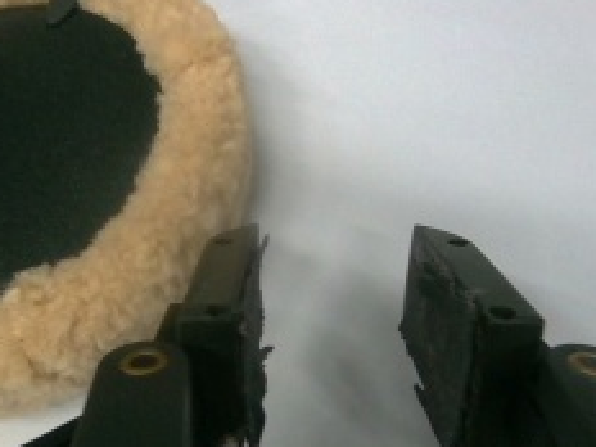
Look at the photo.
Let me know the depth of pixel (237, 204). About 13.2cm.
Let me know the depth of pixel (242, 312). About 7.5cm.
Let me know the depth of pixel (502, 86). About 16.5cm.
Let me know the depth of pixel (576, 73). About 16.5cm.
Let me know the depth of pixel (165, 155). About 12.6cm.
